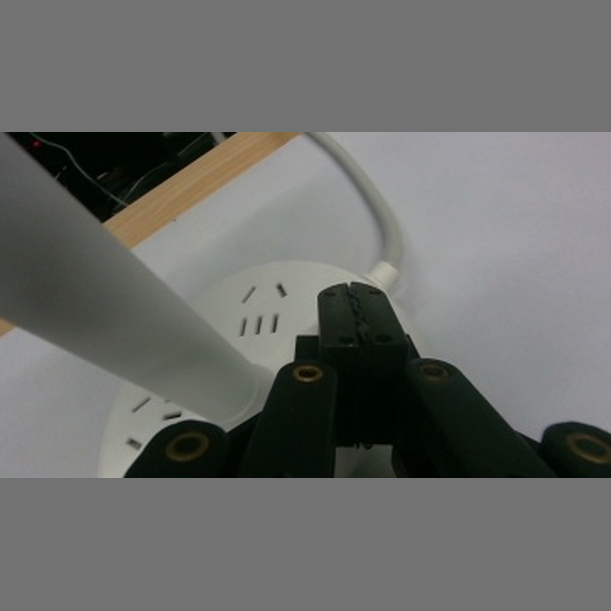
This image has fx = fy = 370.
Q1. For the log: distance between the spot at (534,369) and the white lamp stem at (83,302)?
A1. 13.1 cm

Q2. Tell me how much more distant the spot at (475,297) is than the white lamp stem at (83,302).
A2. 7.8 cm

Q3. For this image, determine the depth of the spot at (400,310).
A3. 15.0 cm

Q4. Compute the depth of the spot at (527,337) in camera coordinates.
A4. 12.8 cm

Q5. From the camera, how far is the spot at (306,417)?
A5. 6.1 cm

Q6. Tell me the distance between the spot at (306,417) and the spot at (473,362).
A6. 9.2 cm

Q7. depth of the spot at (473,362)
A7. 13.0 cm

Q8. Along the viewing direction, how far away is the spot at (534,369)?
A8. 12.1 cm

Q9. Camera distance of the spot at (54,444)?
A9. 18.2 cm

